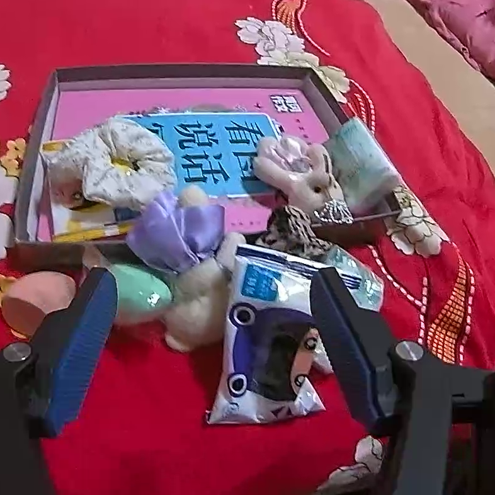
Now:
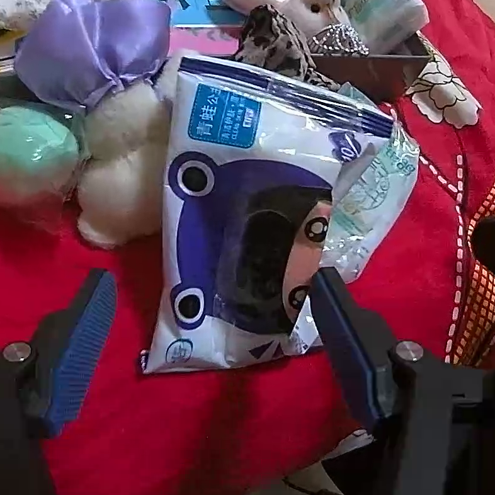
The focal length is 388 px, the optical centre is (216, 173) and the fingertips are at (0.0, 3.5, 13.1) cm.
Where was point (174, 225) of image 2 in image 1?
[231, 341]
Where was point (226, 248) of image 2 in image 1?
[259, 354]
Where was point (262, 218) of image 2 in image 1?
[280, 337]
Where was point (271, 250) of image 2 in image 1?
[285, 353]
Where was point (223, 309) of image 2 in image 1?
[257, 387]
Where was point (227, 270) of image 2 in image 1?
[259, 366]
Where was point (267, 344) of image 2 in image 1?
[282, 407]
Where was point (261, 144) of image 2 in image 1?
[280, 299]
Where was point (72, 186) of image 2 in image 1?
[162, 314]
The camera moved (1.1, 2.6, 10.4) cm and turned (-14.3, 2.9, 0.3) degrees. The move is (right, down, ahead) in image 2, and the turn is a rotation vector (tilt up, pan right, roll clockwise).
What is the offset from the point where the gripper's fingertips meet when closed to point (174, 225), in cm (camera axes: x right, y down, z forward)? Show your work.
Match in image 1: (231, 341)
Lens distortion: noticeable, but triangulation still works here
Corrected for the turn = (231, 341) rotated by (14.3, -2.9, -0.3) degrees = (211, 235)
Disparity in x = 211 - 174 = 37 px
Pixels from centre = 211 - 216 = -5 px
Depth = (focal length · move right - pixels from centre · move ahead) / disparity = (388 · 1.1 - (-5) · 10.4) / 37 = (426.8 - (-52)) / 37 = 478.8 / 37 = 12.9 cm
Right of the camera = (x - centre x) · depth / focal length = (174 - 216) · 12.9 / 388 = -1.4 cm
Down from the camera = (y - centre y) · depth / focal length = (225 - 173) · 12.9 / 388 = 1.7 cm
Offset = (right, down, depth) - fingertips = (-1.4, 1.7, 12.9) - (0.0, 3.5, 13.1) = (-1.4, -1.8, -0.2) cm
Between the fingers? maybe
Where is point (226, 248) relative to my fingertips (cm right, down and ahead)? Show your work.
Match in image 1: (259, 354)
Lens distortion: too large to triangulate
Depth ≈ 12.4 cm
Right of the camera = (x - centre x) · depth / focal length = (226 - 216) · 12.4 / 388 = 0.3 cm
Down from the camera = (y - centre y) · depth / focal length = (248 - 173) · 12.4 / 388 = 2.4 cm
Offset = (right, down, depth) - fingertips = (0.3, 2.4, 12.4) - (0.0, 3.5, 13.1) = (0.3, -1.1, -0.7) cm
Between the fingers? maybe
